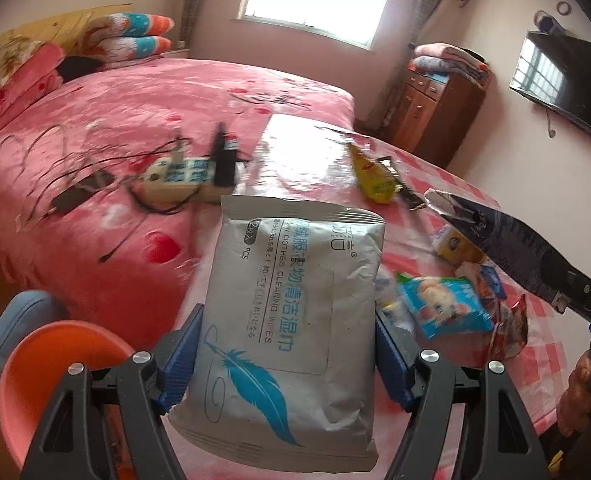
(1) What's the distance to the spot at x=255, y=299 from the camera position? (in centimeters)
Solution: 10.3
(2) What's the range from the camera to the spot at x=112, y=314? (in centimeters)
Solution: 24.6
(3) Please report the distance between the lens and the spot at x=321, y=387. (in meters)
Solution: 0.082
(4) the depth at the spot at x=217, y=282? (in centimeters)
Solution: 10.8
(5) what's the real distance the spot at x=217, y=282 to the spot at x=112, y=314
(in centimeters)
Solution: 25.2
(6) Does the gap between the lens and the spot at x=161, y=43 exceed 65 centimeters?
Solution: yes
